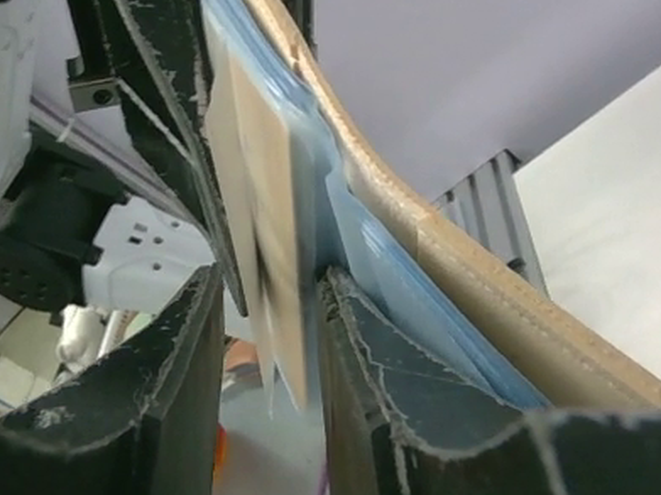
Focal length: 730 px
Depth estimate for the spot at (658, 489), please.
Approx. 3.4 cm.
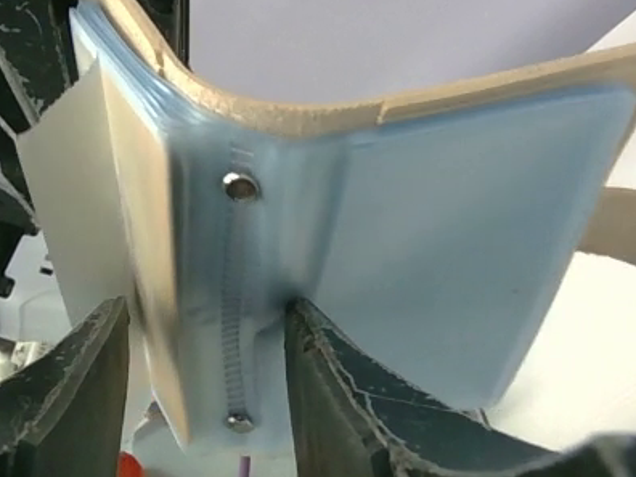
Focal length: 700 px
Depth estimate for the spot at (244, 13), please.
Approx. 63.9 cm.
